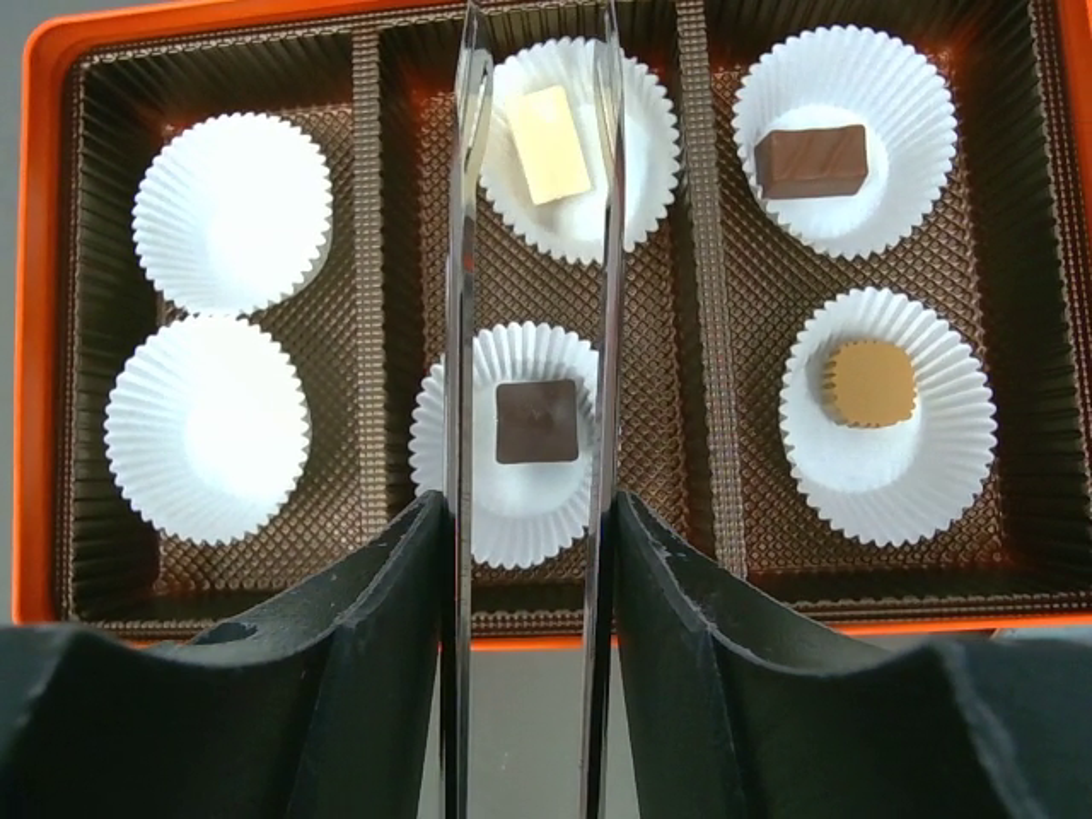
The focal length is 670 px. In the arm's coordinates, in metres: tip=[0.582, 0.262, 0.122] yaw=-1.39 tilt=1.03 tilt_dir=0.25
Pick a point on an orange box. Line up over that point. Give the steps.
Orange box: at (65, 38)
Where the gripper would land: (552, 509)
Error right in the picture ≈ -0.156 m
Error up in the picture ≈ 0.148 m
Picture right, in the arm's axes = (cos(yaw), sin(yaw)) = (cos(-1.39), sin(-1.39)) = (0.180, -0.984)
Picture up, in the arm's axes = (-sin(yaw), cos(yaw)) = (0.984, 0.180)
Move = error right × picture right + error up × picture up = -0.156 × (0.180, -0.984) + 0.148 × (0.984, 0.180) = (0.118, 0.180) m
Goal = tip + move = (0.582, 0.262) + (0.118, 0.180) = (0.700, 0.442) m
Distance to move = √(0.118² + 0.180²) = 0.215 m
Lined up to begin with (within 0.02 m)? 0.215 ≥ 0.02, so no
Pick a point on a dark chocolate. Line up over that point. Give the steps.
Dark chocolate: at (813, 162)
Where the gripper would land: (552, 509)
Error right in the picture ≈ 0.087 m
Error up in the picture ≈ 0.115 m
Picture right, in the arm's axes = (cos(yaw), sin(yaw)) = (cos(-1.39), sin(-1.39)) = (0.180, -0.984)
Picture up, in the arm's axes = (-sin(yaw), cos(yaw)) = (0.984, 0.180)
Move = error right × picture right + error up × picture up = 0.087 × (0.180, -0.984) + 0.115 × (0.984, 0.180) = (0.129, -0.065) m
Goal = tip + move = (0.582, 0.262) + (0.129, -0.065) = (0.711, 0.197) m
Distance to move = √(0.129² + (-0.065)²) = 0.144 m
Lined up to begin with (within 0.02 m)? 0.144 ≥ 0.02, so no
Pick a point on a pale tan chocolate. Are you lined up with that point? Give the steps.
Pale tan chocolate: at (871, 391)
Where the gripper would land: (552, 509)
Error right in the picture ≈ 0.101 m
Error up in the picture ≈ 0.037 m
Picture right, in the arm's axes = (cos(yaw), sin(yaw)) = (cos(-1.39), sin(-1.39)) = (0.180, -0.984)
Picture up, in the arm's axes = (-sin(yaw), cos(yaw)) = (0.984, 0.180)
Move = error right × picture right + error up × picture up = 0.101 × (0.180, -0.984) + 0.037 × (0.984, 0.180) = (0.055, -0.093) m
Goal = tip + move = (0.582, 0.262) + (0.055, -0.093) = (0.637, 0.169) m
Distance to move = √(0.055² + (-0.093)²) = 0.108 m
Lined up (within 0.02 m)? 0.108 ≥ 0.02, so no
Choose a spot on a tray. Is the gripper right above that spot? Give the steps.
Tray: at (722, 294)
Where the gripper would land: (552, 509)
Error right in the picture ≈ 0.052 m
Error up in the picture ≈ 0.062 m
Picture right, in the arm's axes = (cos(yaw), sin(yaw)) = (cos(-1.39), sin(-1.39)) = (0.180, -0.984)
Picture up, in the arm's axes = (-sin(yaw), cos(yaw)) = (0.984, 0.180)
Move = error right × picture right + error up × picture up = 0.052 × (0.180, -0.984) + 0.062 × (0.984, 0.180) = (0.070, -0.040) m
Goal = tip + move = (0.582, 0.262) + (0.070, -0.040) = (0.652, 0.222) m
Distance to move = √(0.070² + (-0.040)²) = 0.081 m
Lined up (within 0.02 m)? 0.081 ≥ 0.02, so no
